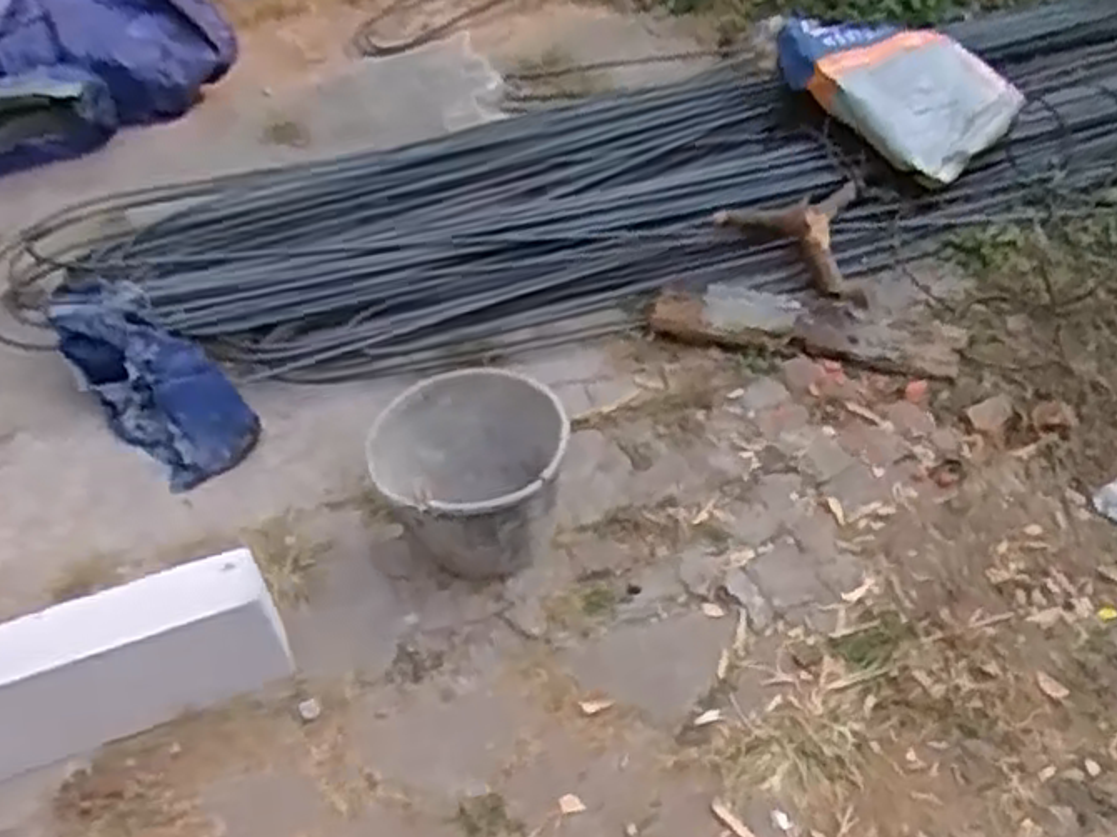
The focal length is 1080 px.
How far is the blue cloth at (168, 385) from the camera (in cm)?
176.7
